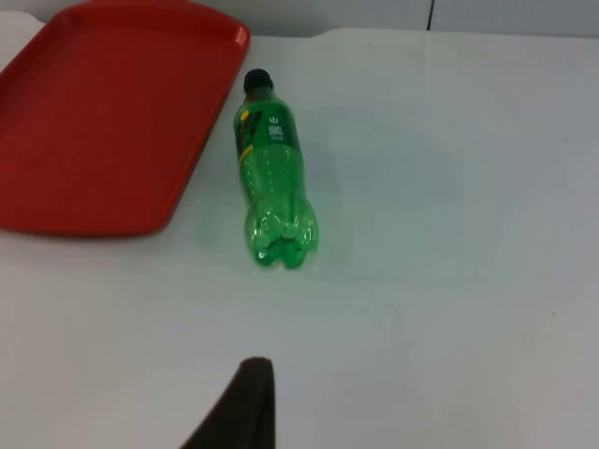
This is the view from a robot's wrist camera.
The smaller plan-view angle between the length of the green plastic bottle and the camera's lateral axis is 80°.
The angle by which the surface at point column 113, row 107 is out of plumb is 90°.
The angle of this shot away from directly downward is 42°.
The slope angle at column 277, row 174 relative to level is 8°.
